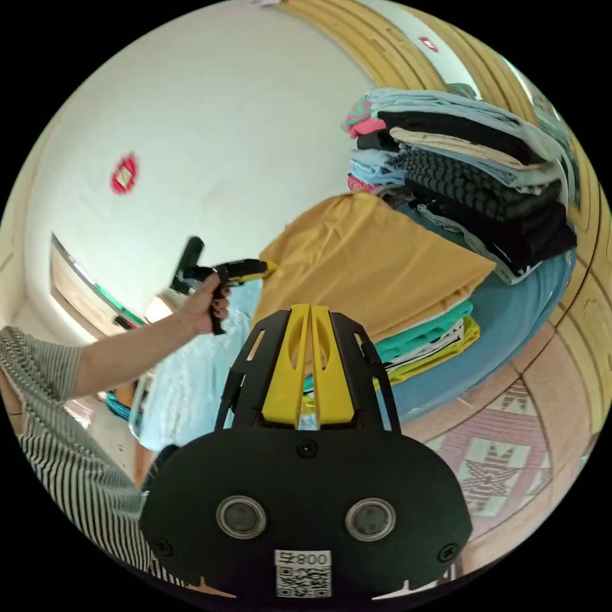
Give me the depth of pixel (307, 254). 14.6 inches
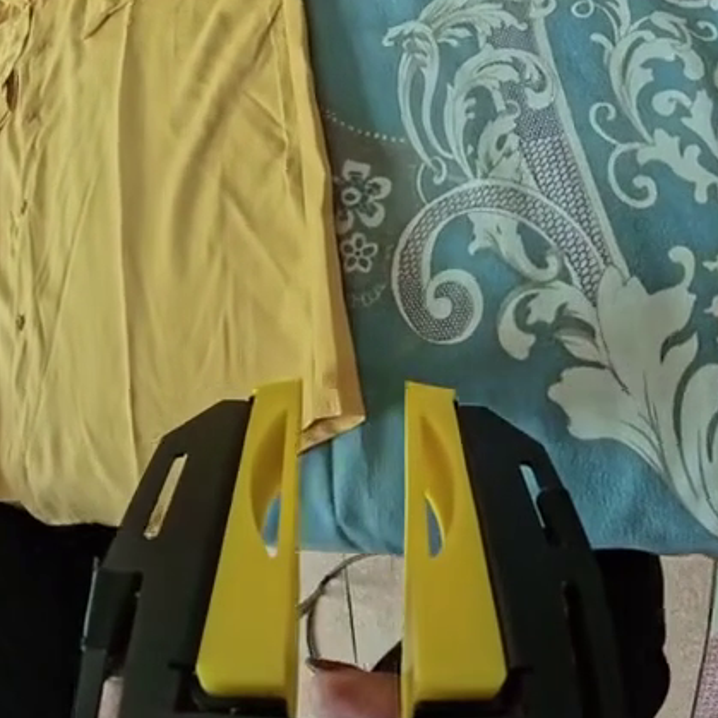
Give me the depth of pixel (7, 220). 14.3 inches
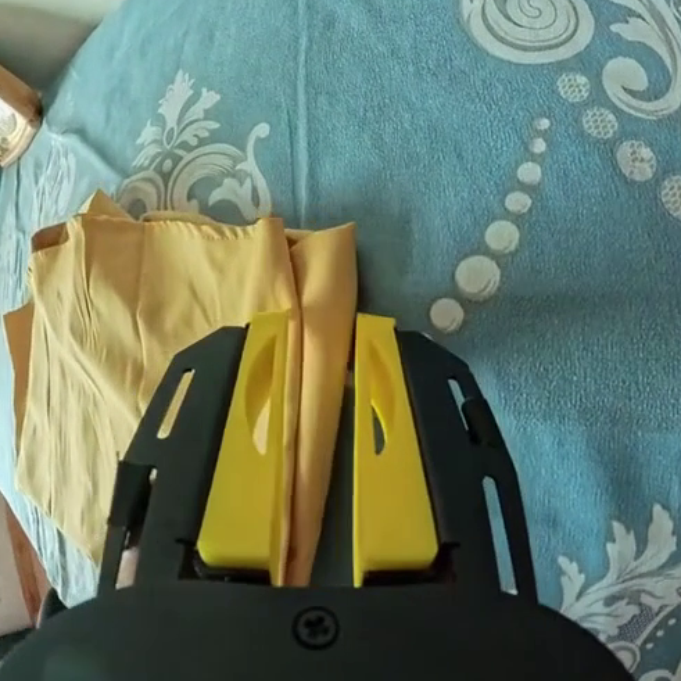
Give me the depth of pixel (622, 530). 4.3 inches
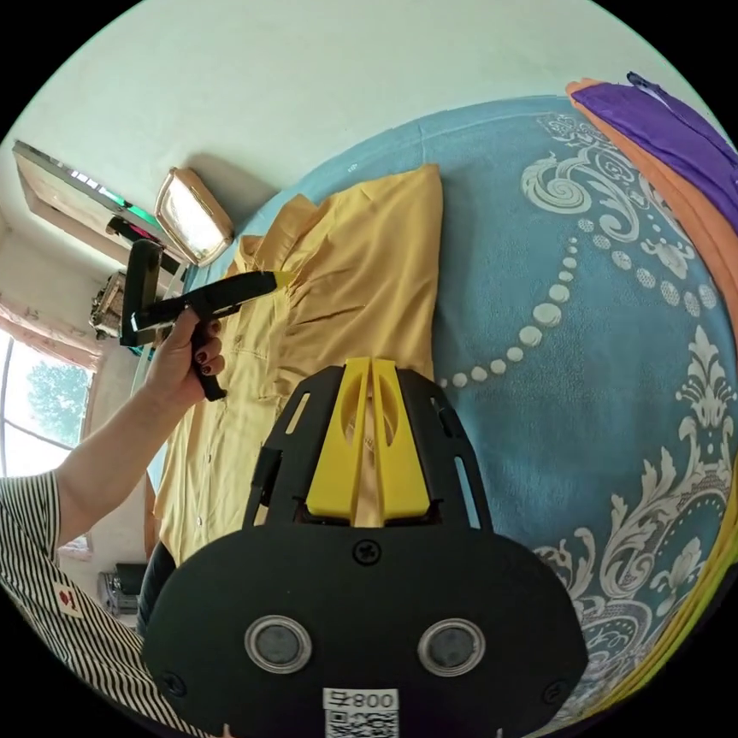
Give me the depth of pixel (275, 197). 20.4 inches
